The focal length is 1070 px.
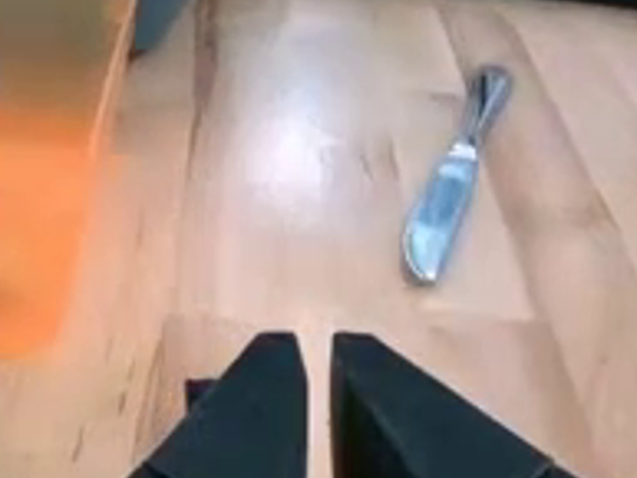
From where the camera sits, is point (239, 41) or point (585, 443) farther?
point (239, 41)

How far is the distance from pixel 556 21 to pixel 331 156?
0.249 m

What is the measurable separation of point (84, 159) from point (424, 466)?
367mm

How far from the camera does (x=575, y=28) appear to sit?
649 mm

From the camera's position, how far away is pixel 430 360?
0.363 m

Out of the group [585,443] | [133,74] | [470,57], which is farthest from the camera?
[470,57]

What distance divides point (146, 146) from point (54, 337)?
134 millimetres

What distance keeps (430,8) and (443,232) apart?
25.1cm

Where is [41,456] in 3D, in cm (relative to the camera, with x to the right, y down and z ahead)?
(-7.8, 6.1, 29.7)

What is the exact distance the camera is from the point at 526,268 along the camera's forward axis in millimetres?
420

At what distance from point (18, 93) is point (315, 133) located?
0.133 m

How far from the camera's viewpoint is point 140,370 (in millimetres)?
335

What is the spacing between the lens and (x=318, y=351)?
358mm

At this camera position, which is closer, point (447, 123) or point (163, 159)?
point (163, 159)

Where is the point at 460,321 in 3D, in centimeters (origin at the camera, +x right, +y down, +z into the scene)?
(4.9, 2.9, 38.4)

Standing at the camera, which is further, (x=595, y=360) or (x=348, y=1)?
(x=348, y=1)

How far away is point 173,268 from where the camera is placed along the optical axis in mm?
383

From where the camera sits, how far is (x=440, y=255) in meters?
0.416

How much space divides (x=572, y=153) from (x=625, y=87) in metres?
0.101

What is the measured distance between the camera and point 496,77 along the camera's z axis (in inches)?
21.70

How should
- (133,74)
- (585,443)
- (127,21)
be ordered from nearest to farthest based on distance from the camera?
1. (585,443)
2. (127,21)
3. (133,74)

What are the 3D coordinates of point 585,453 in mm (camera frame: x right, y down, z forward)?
(81, 65, 338)

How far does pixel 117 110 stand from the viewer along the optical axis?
1.560 feet
